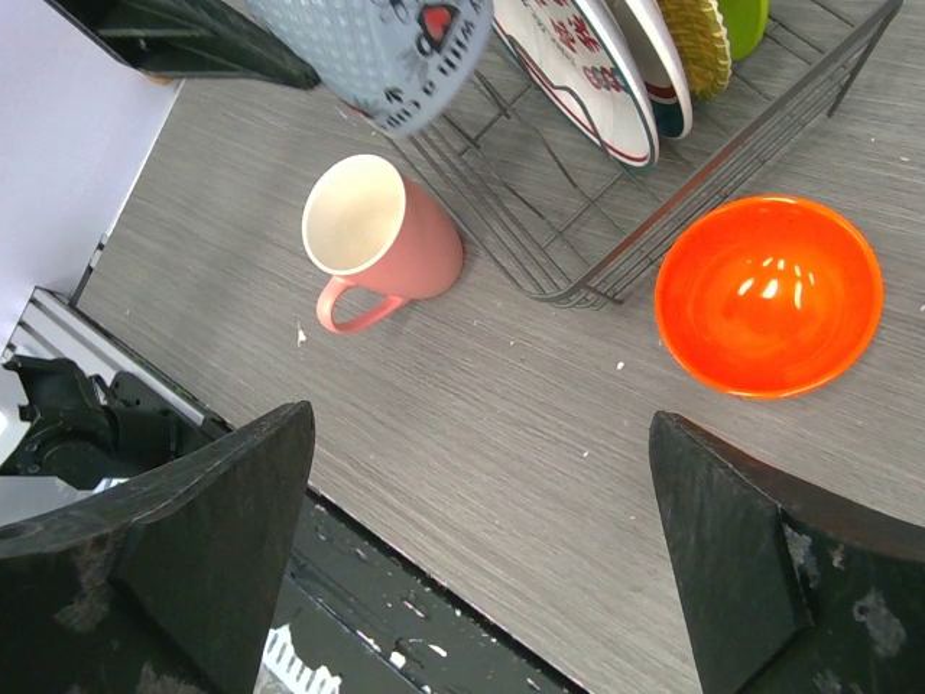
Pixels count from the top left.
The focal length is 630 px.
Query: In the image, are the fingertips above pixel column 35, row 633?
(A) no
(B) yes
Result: (B) yes
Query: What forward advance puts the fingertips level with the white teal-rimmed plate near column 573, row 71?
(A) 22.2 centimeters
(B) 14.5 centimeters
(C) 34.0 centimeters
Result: (C) 34.0 centimeters
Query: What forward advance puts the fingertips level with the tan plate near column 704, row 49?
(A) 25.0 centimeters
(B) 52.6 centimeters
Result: (A) 25.0 centimeters
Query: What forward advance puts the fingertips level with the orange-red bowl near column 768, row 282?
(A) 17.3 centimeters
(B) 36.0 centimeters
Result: (A) 17.3 centimeters
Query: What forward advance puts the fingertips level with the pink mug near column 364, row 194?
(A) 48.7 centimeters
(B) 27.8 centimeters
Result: (B) 27.8 centimeters
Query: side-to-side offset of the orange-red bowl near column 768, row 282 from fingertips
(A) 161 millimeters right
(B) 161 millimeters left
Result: (A) 161 millimeters right
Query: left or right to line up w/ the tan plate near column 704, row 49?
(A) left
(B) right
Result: (B) right
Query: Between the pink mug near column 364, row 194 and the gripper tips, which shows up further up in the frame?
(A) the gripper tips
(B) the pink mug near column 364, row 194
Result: (B) the pink mug near column 364, row 194
